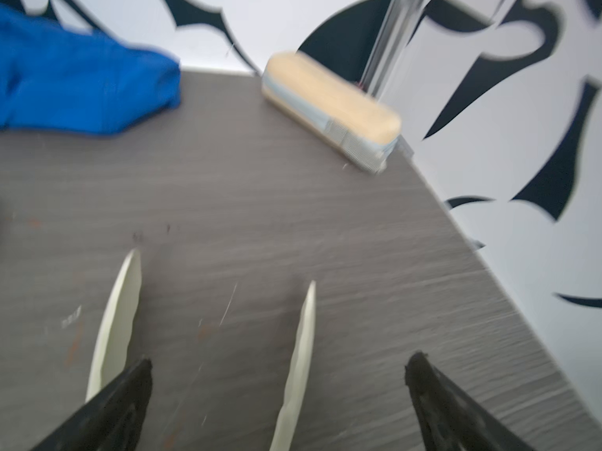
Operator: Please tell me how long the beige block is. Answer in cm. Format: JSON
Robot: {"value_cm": 17.4}
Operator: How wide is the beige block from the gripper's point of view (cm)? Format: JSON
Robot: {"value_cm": 7.0}
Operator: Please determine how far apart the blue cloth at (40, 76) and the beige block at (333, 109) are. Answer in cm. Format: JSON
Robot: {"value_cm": 26.5}
